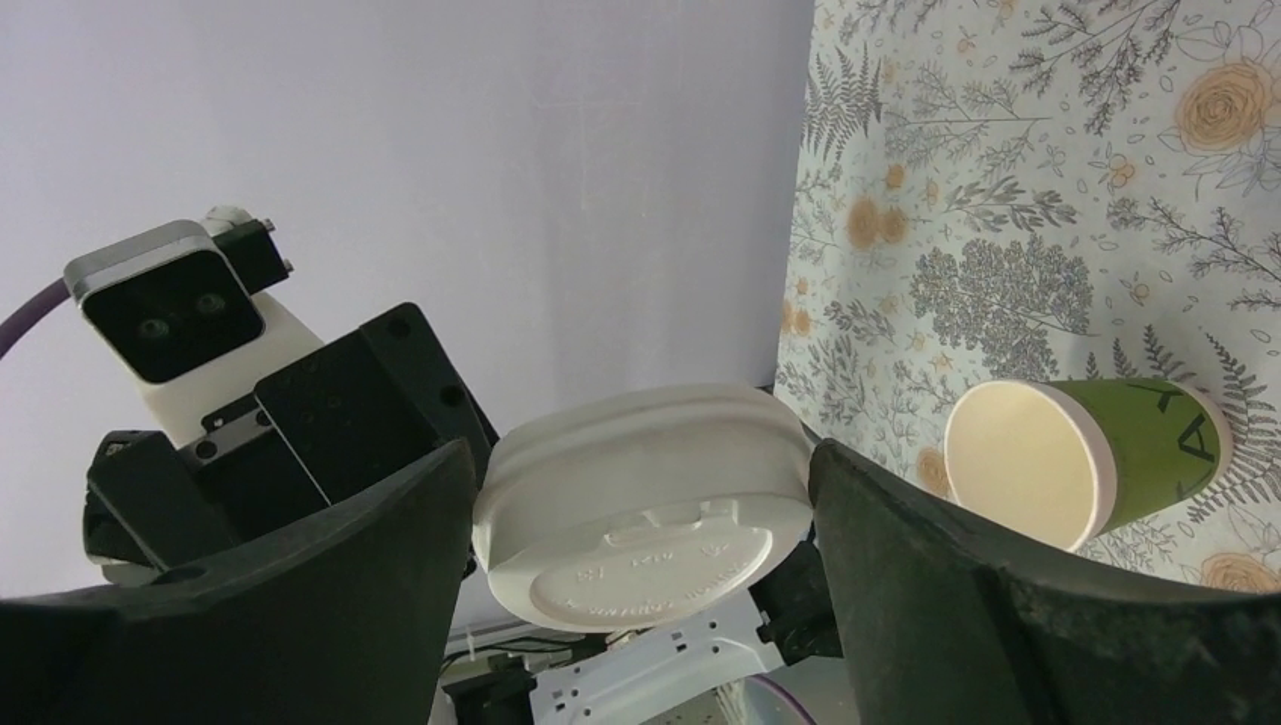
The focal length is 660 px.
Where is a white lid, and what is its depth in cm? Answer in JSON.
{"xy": [642, 505], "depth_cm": 12.0}
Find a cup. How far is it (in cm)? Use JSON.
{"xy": [1074, 453], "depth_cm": 28.3}
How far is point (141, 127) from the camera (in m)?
0.521
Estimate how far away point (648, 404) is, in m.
0.123
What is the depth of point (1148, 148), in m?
0.341
